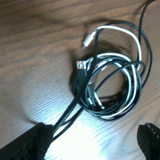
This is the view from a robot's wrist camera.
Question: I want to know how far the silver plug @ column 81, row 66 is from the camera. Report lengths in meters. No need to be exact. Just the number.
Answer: 0.22

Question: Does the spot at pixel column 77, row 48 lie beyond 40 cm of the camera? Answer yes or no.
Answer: no

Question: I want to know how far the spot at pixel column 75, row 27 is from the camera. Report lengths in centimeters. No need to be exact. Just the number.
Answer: 23

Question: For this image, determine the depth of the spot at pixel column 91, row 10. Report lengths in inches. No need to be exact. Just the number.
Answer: 9

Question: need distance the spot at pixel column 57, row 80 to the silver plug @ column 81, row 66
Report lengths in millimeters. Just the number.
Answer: 45

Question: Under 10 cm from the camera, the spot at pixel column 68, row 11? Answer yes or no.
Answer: no

